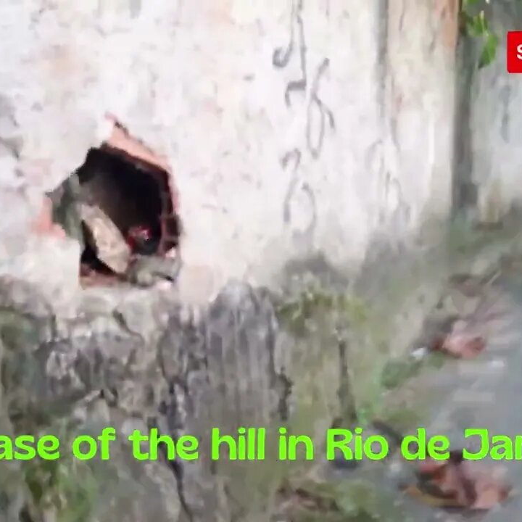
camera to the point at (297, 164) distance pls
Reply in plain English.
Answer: The point at (297, 164) sits 3.33m from the camera.
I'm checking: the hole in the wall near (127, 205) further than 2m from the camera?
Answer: Yes
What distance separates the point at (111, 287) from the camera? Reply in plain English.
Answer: Measured from the camera, the point at (111, 287) is 2.81m away.
